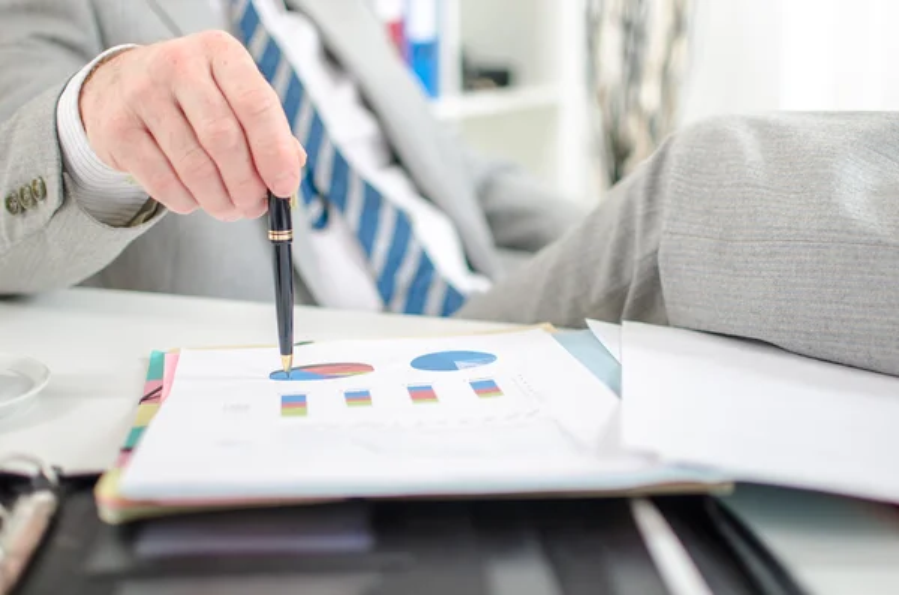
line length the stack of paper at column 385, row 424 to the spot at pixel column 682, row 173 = 23.4 centimetres
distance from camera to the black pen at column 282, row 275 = 63.8 centimetres
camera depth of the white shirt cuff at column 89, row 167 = 72.1 centimetres
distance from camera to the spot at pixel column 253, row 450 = 52.2 centimetres
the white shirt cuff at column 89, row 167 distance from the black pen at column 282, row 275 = 14.7 centimetres
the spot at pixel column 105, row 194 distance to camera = 74.2 centimetres
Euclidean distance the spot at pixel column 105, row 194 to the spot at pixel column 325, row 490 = 30.4 centimetres
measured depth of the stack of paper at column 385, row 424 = 55.2 centimetres
